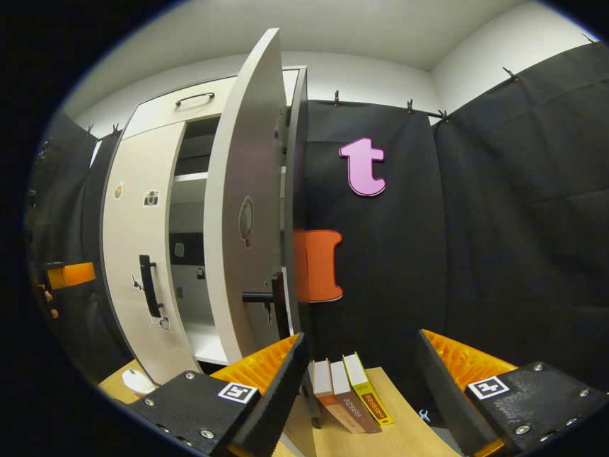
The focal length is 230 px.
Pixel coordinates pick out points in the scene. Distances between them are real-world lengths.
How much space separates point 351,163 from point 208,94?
1.055 ft

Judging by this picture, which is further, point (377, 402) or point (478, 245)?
point (478, 245)

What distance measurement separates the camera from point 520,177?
0.881 ft

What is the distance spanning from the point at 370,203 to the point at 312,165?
5.84 inches

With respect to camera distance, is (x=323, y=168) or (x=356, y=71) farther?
(x=356, y=71)

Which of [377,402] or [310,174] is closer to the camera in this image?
[377,402]

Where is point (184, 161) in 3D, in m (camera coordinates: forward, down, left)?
(0.381, -0.143, 0.241)

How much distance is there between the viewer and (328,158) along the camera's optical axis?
17.41 inches

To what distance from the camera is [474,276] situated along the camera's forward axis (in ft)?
1.24

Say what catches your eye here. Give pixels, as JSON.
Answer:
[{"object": "white cup", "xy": [136, 380]}, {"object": "wooden desk", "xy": [392, 445]}]

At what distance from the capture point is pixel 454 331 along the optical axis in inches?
15.98

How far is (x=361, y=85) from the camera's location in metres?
0.89

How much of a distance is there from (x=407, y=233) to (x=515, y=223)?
23.4 centimetres

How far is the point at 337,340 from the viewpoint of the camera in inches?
15.75

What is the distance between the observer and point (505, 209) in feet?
1.02

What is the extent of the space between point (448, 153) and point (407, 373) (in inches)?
25.67

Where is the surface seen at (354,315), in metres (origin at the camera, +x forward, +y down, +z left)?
(0.409, 0.195, -0.091)

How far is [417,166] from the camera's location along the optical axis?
0.46 m
